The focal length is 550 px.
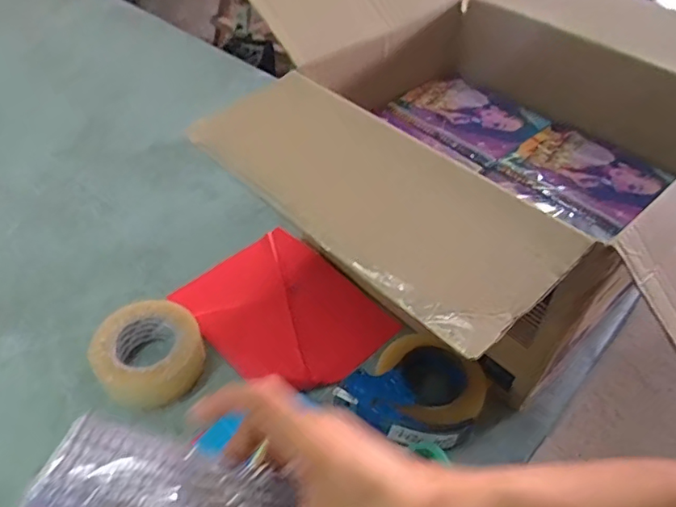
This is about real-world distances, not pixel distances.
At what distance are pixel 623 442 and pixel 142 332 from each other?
5.389 ft

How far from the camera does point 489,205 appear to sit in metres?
0.545

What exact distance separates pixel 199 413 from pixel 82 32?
4.773 feet

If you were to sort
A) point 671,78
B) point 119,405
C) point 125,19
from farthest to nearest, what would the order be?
point 125,19
point 671,78
point 119,405

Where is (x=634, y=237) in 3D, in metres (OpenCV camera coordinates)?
(0.267, -0.014, 0.499)

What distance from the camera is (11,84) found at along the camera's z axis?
4.120ft

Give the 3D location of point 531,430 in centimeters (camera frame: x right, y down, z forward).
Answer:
(25.9, 23.6, 73.8)

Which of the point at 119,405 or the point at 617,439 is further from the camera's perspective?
the point at 617,439

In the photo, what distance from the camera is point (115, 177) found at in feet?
3.349

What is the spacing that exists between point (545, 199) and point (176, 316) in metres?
0.516

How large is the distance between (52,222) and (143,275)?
0.227m

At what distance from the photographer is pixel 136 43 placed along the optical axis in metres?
1.424

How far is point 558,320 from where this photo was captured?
60.7 cm

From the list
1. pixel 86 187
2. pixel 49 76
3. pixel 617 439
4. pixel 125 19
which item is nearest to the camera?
pixel 86 187

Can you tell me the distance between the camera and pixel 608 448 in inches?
67.81

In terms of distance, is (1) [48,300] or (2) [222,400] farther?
(1) [48,300]

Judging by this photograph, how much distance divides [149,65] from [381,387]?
1.068 meters

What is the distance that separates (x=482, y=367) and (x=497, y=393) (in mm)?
38

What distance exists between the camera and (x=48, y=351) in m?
0.755

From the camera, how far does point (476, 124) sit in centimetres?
82.1

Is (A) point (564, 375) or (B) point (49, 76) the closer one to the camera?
(A) point (564, 375)

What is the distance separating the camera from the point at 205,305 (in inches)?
34.12

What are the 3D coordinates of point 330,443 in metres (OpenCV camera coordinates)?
(-0.004, 0.103, 0.300)
